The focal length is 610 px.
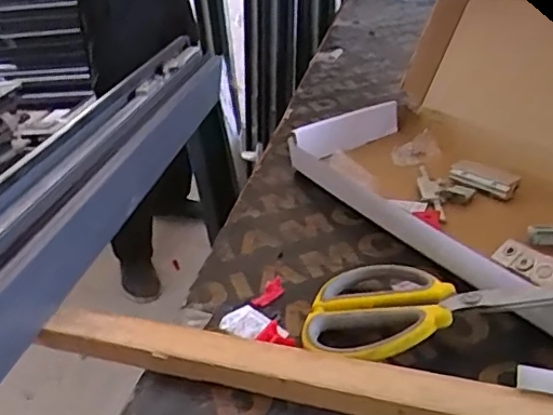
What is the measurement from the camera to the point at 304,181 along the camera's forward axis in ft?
1.863

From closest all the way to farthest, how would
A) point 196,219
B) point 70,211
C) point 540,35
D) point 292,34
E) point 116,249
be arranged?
point 70,211
point 540,35
point 292,34
point 116,249
point 196,219

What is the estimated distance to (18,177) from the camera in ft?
1.493

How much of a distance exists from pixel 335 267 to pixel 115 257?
1.640 meters

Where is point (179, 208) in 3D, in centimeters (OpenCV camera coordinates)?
(-34.4, 0.2, 220.9)

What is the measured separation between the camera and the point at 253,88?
1.450 metres

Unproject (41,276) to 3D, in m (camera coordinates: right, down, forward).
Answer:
(-0.164, 0.048, 0.438)

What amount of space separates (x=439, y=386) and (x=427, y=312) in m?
0.048

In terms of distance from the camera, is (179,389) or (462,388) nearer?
(462,388)

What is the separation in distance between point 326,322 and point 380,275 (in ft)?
0.184

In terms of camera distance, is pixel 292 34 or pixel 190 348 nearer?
pixel 190 348

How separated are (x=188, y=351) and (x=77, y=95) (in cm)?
264.9

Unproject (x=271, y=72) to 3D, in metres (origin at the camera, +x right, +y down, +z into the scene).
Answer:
(-0.011, -0.307, 1.400)

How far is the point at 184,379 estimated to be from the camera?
0.359 m

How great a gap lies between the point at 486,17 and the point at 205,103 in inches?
13.76

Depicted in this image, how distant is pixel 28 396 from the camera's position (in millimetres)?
1489

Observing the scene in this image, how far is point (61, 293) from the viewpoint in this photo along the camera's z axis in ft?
1.410

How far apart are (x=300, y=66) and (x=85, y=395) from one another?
93.6 cm

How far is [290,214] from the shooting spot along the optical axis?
51.5 centimetres

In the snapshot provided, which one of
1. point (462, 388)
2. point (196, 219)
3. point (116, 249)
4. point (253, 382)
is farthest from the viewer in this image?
point (196, 219)

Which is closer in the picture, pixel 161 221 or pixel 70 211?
pixel 70 211

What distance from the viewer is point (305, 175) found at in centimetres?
57.0

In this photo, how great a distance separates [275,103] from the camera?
55.01 inches
